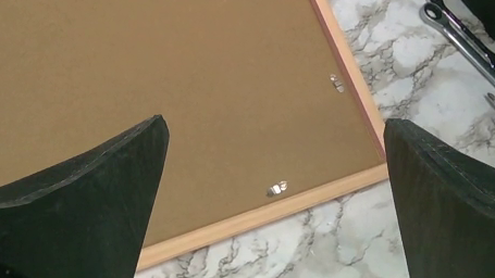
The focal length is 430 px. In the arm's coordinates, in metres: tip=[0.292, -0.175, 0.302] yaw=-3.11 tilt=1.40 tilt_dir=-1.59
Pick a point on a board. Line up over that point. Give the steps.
Board: at (214, 36)
Spot straight below the gripper: (207, 243)
Error right in the picture: about -0.013 m
Error up in the picture: about 0.217 m
Picture right, in the arm's axes = (cos(yaw), sin(yaw)) = (cos(-3.11), sin(-3.11)) = (-1.000, -0.032)
Picture up, in the arm's axes = (-sin(yaw), cos(yaw)) = (0.032, -1.000)
Move = error right * picture right + error up * picture up = -0.013 * (-1.000, -0.032) + 0.217 * (0.032, -1.000) = (0.020, -0.217) m
Target = tip + move = (0.292, -0.175) + (0.020, -0.217) = (0.312, -0.392) m
Distance to move = sqrt(0.020^2 + (-0.217)^2) = 0.218 m
Lined up already (within 0.02 m)? 0.218 >= 0.02, so no
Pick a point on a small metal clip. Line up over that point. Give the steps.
Small metal clip: at (275, 190)
Spot straight below the gripper: (207, 243)
Error right in the picture: about 0.062 m
Error up in the picture: about 0.051 m
Picture right, in the arm's axes = (cos(yaw), sin(yaw)) = (cos(-3.11), sin(-3.11)) = (-1.000, -0.032)
Picture up, in the arm's axes = (-sin(yaw), cos(yaw)) = (0.032, -1.000)
Move = error right * picture right + error up * picture up = 0.062 * (-1.000, -0.032) + 0.051 * (0.032, -1.000) = (-0.060, -0.053) m
Target = tip + move = (0.292, -0.175) + (-0.060, -0.053) = (0.232, -0.228) m
Distance to move = sqrt((-0.060)^2 + (-0.053)^2) = 0.080 m
Lined up already (within 0.02 m)? 0.080 >= 0.02, so no
